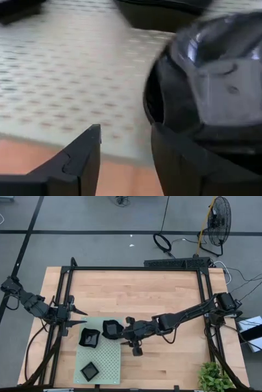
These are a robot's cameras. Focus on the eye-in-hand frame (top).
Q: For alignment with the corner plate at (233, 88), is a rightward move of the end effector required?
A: Yes
